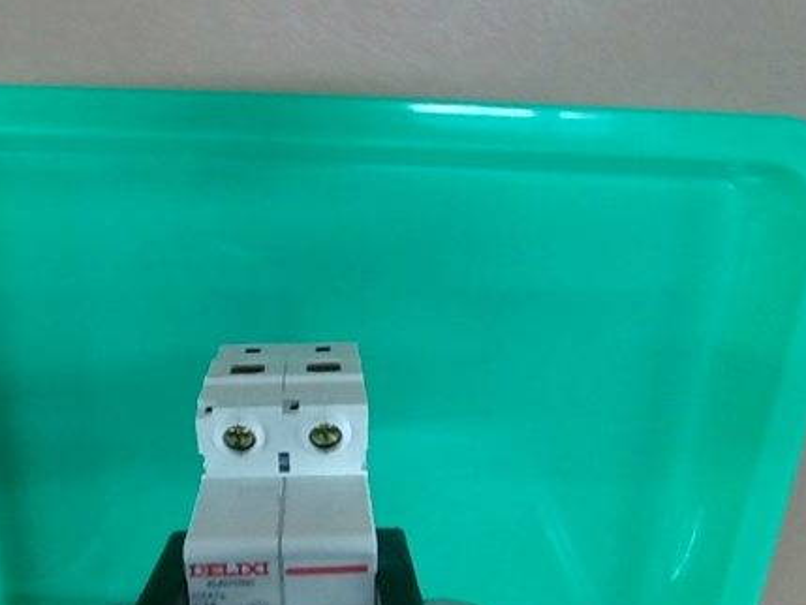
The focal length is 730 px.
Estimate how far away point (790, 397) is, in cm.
24.8
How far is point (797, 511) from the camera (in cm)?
29.9
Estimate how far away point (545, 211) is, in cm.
25.8
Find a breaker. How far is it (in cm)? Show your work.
Pixel: (282, 530)
Endpoints: (187, 538), (374, 526)
Size in pixels = sqrt((374 - 187)^2 + (538 - 526)^2) = 187 px
True size ≈ 3.5 cm
Depth = focal length * true size / size in pixels = 730 * 3.5 / 187 = 13.7 cm
